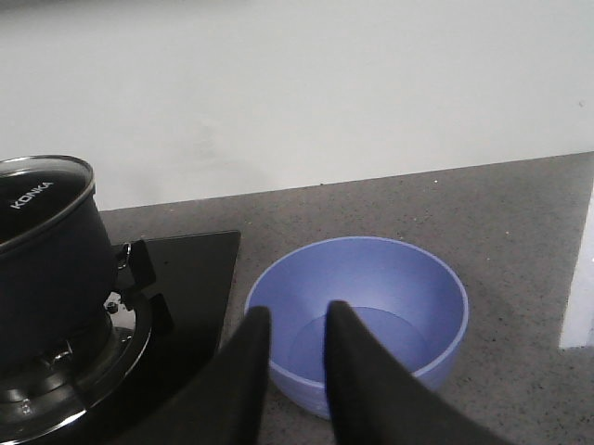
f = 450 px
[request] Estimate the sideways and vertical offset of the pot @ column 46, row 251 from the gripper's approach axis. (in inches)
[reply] The alignment correction needed for the pot @ column 46, row 251 in the tool frame is 6.3in to the left and 2.2in down.
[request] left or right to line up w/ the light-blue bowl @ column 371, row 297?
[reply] For the light-blue bowl @ column 371, row 297, it's right.
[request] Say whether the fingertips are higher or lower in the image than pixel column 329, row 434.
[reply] The fingertips are higher in the image.
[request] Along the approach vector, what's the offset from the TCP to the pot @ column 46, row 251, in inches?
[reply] I'd say 6.7in.
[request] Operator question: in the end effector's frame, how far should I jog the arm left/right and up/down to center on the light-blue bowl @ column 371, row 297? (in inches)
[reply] The sideways and vertical offset from the gripper's axis to the light-blue bowl @ column 371, row 297 is 2.5in to the right and 5.1in down.
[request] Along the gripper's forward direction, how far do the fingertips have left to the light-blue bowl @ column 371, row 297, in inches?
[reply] It's 9.2in.
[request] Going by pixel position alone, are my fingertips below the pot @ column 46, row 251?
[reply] Yes.
